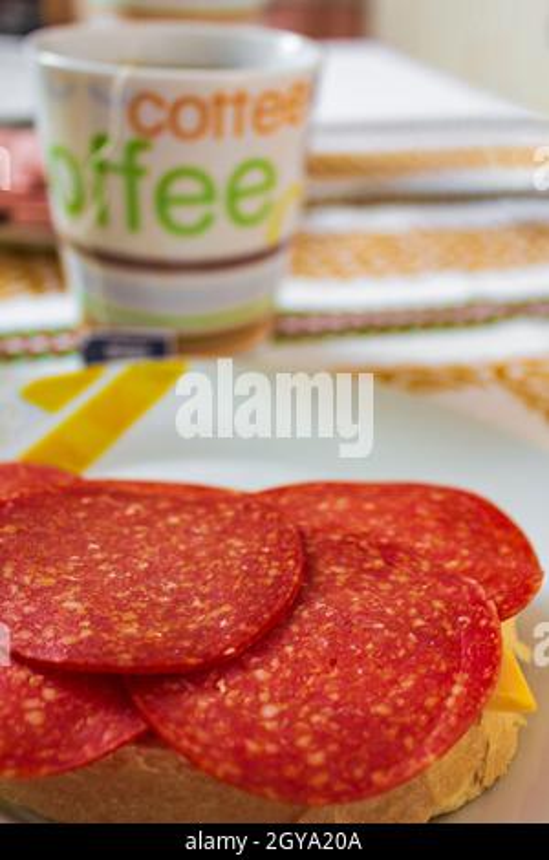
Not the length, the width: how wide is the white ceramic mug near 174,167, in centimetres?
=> 8.8 cm
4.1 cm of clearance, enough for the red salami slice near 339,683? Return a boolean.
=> False
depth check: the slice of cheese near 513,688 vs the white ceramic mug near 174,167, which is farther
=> Looks like the white ceramic mug.
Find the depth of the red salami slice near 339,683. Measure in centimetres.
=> Somewhere near 33.7 cm.
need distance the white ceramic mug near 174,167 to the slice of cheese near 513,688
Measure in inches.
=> Approximately 7.2 in.
